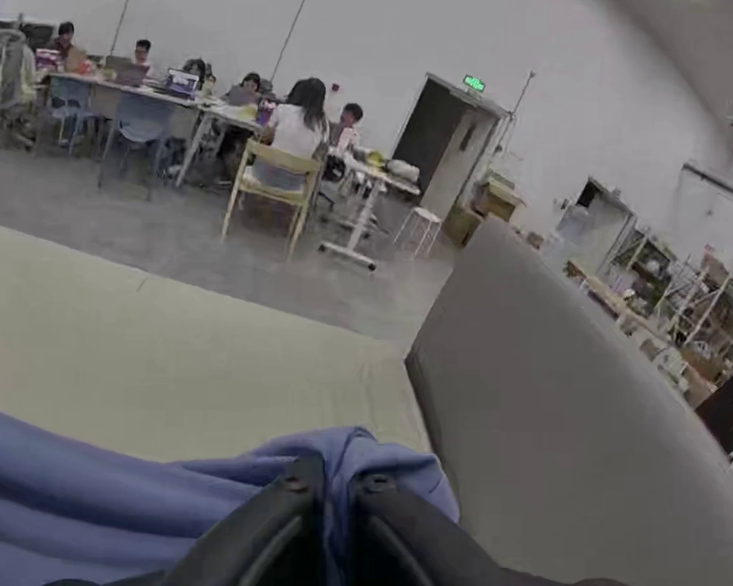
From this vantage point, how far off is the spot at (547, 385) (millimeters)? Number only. 607
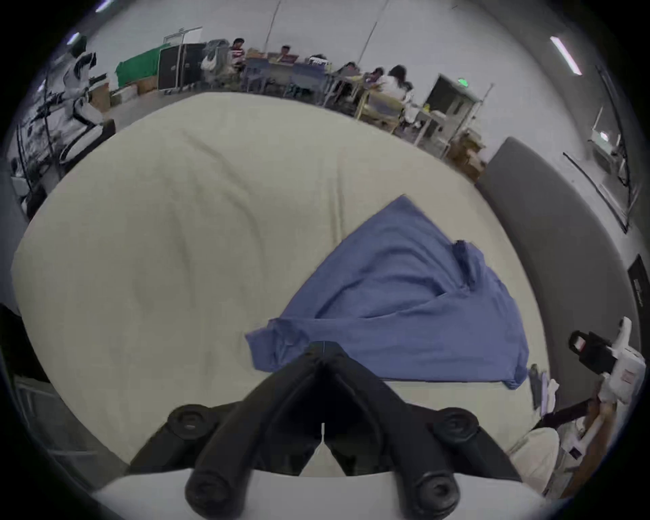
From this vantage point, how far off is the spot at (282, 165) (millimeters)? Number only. 394
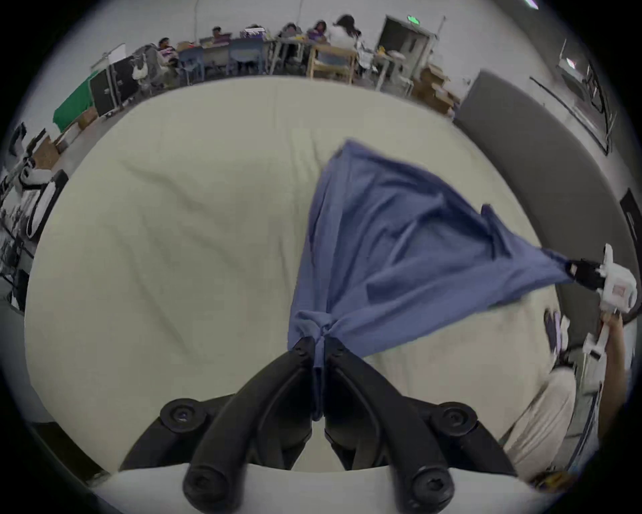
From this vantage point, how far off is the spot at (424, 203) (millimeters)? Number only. 257
